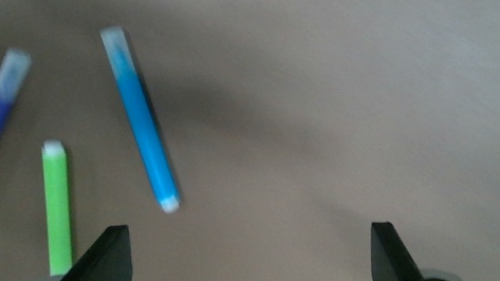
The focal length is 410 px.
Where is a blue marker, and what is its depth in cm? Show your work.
Pixel: (141, 118)
Endpoints: (110, 28), (172, 211)
Size in the image = √((172 − 110)² + (211 − 28)²) = 193 px
Actual size ≈ 13.5 cm
Distance = focal length × actual size ÷ size in the image = 410 × 13.5 ÷ 193 = 28.7 cm
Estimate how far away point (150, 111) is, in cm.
28.8
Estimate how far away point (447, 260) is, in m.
0.286
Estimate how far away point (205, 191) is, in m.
0.295
